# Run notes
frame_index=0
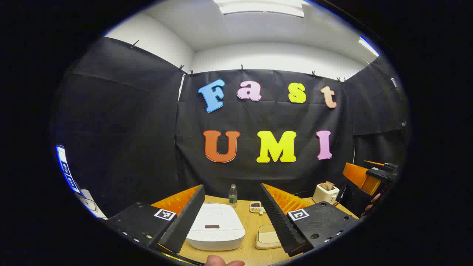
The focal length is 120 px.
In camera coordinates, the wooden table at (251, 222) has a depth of 49.3cm.
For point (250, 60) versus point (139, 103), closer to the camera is point (139, 103).
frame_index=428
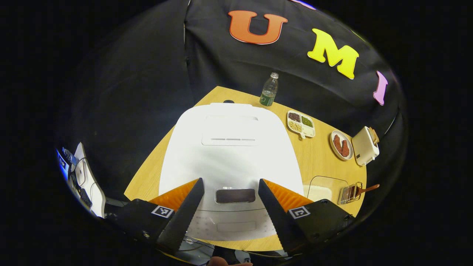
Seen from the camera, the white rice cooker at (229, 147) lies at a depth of 19.2cm.
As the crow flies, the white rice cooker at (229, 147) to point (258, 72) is 57.6cm.
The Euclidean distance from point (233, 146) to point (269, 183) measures 8.8cm.
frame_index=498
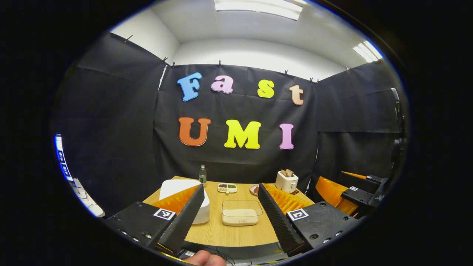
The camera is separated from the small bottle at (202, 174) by 81.8cm.
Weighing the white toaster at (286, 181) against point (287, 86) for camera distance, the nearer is the white toaster at (286, 181).
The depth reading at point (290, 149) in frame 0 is 89.2cm.
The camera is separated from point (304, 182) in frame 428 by 31.9cm.
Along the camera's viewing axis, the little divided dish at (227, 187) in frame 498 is 83.3cm out.
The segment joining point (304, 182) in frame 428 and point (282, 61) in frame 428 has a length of 64.1cm.
